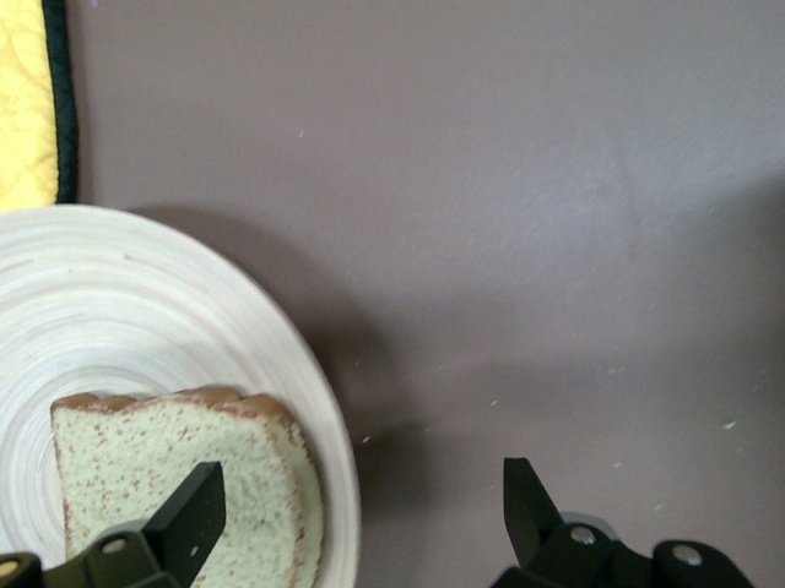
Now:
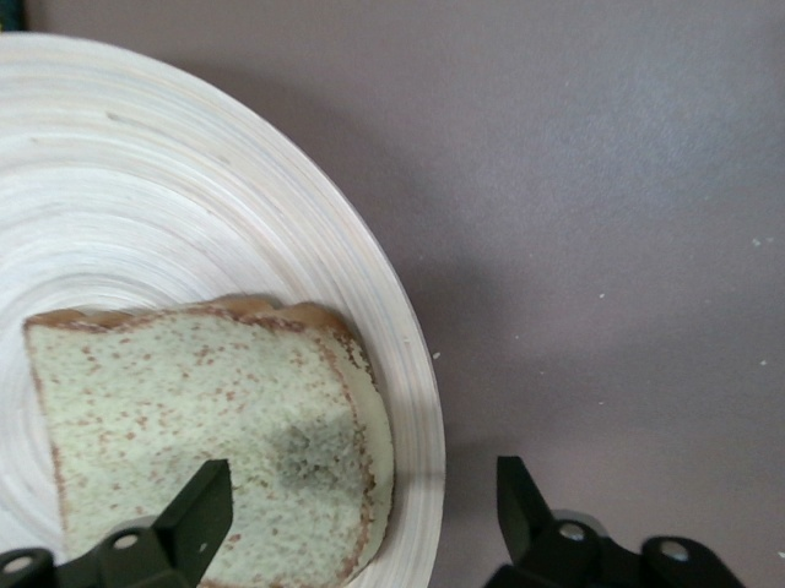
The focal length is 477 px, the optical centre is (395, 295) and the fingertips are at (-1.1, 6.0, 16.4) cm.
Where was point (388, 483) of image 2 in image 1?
[316, 536]
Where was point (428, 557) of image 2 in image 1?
out of view
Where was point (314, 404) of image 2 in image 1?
[262, 473]
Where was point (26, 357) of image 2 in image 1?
[51, 432]
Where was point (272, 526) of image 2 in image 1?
[230, 568]
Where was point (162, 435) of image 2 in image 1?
[150, 495]
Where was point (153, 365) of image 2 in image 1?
[147, 440]
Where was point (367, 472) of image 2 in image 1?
[297, 525]
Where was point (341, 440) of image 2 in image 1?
[280, 500]
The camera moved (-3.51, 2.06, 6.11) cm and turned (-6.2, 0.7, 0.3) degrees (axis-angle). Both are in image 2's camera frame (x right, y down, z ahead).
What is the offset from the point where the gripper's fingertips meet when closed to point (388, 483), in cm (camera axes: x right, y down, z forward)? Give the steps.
In image 1: (316, 536)
Lens distortion: small
Corrected for the turn = (316, 536) rotated by (6.2, -0.7, -0.3) degrees = (315, 475)
Parallax in x = 315 - 388 = -73 px
Pixels from centre = 315 - 395 = -80 px
Depth = (focal length * move right - pixels from centre * move ahead) / parallax = (477 * (-3.51) - (-80) * 6.11) / (-73) = (-1674.27 - (-488.8)) / (-73) = -1185.47 / (-73) = 16.2 cm
Right of the camera = (x - centre x) * depth / focal length = (388 - 395) * 16.2 / 477 = -0.2 cm
Down from the camera = (y - centre y) * depth / focal length = (483 - 295) * 16.2 / 477 = 6.4 cm
Offset = (right, down, depth) - fingertips = (-0.2, 6.4, 16.2) - (-1.1, 6.0, 16.4) = (0.9, 0.4, -0.2) cm
Would closing now pinch that exact spot? yes
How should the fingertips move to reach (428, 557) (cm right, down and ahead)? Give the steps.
In image 1: out of view, so can't triangulate
Depth by eye: about 16.3 cm
Right of the camera = (x - centre x) * depth / focal length = (428 - 395) * 16.3 / 477 = 1.1 cm
Down from the camera = (y - centre y) * depth / focal length = (557 - 295) * 16.3 / 477 = 9.0 cm
Offset = (right, down, depth) - fingertips = (1.1, 9.0, 16.3) - (-1.1, 6.0, 16.4) = (2.2, 3.0, -0.1) cm
Would closing now pinch that exact spot? no
